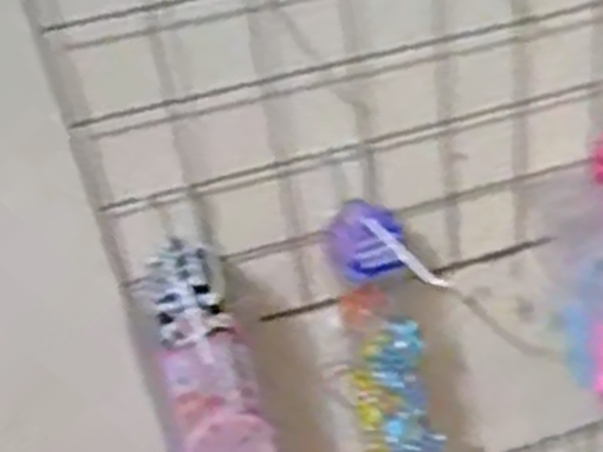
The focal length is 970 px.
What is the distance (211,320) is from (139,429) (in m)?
0.19

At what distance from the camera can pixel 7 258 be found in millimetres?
557

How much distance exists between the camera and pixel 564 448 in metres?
0.81

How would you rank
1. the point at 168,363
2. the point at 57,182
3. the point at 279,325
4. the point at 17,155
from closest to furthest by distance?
the point at 17,155 → the point at 57,182 → the point at 168,363 → the point at 279,325

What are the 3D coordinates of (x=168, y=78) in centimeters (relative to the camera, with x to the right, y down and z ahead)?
(-7.7, -8.5, 59.0)

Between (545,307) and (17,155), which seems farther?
(545,307)

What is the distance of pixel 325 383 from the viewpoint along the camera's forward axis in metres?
0.71

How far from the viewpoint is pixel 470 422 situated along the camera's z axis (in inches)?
30.28

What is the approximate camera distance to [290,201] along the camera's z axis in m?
0.64

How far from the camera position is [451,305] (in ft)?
2.35

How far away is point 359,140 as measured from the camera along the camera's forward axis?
642 millimetres

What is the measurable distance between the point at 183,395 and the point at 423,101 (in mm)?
246

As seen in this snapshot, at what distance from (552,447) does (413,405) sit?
20.0 centimetres

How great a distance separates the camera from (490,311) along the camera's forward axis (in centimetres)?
73.6

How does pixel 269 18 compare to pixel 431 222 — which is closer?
pixel 269 18

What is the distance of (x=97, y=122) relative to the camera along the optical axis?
1.900ft

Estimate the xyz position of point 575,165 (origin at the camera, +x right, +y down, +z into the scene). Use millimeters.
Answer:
(196, -43, 693)

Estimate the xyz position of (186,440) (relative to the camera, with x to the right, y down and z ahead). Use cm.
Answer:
(-7.5, 13.9, 63.0)

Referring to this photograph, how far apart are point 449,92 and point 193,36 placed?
17.4cm

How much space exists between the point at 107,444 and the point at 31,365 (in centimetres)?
12.2

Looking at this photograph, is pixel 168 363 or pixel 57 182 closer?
pixel 57 182

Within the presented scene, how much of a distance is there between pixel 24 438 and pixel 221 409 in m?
0.16

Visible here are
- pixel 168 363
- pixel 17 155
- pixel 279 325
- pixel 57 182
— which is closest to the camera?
pixel 17 155
